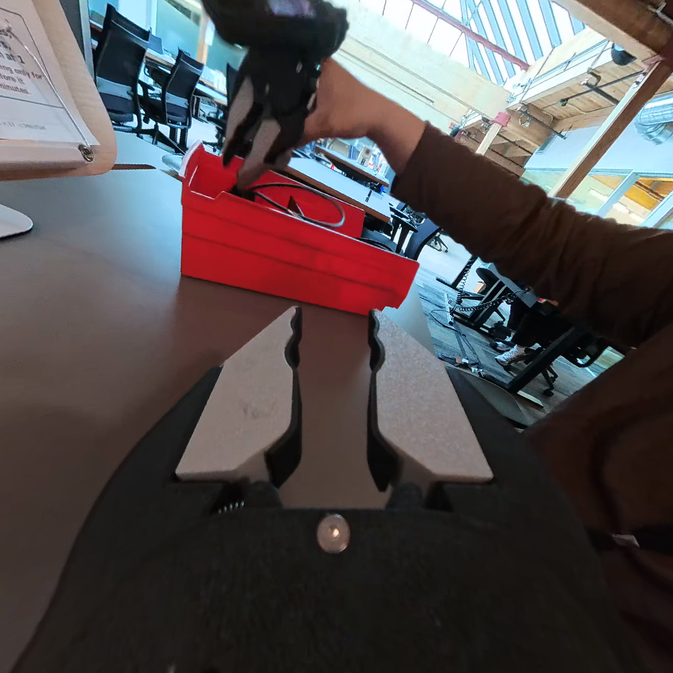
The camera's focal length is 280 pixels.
What's the depth of pixel (435, 230) in this frame? 199.0 cm
What's the depth of pixel (299, 190) in this frame? 46.3 cm
What's the depth of pixel (35, 209) in this frame? 29.5 cm
What's the depth of pixel (662, 641) in this frame? 22.2 cm
What's the depth of pixel (132, 655) in this frame? 3.8 cm
What's the depth of pixel (668, 322) in this frame? 31.9 cm
depth of pixel (543, 402) 233.5 cm
